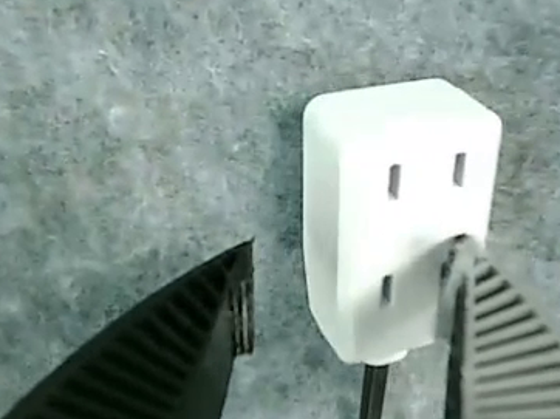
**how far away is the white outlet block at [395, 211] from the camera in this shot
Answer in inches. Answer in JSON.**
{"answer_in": 4.4}

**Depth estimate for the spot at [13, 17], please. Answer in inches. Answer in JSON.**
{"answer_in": 4.8}

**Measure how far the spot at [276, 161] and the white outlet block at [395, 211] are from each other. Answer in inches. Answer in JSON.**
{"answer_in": 1.2}

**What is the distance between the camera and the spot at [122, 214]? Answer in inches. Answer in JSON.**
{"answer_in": 5.6}

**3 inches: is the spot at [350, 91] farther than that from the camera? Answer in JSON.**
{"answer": true}

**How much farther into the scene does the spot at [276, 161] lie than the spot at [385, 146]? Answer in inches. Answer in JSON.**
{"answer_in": 1.1}

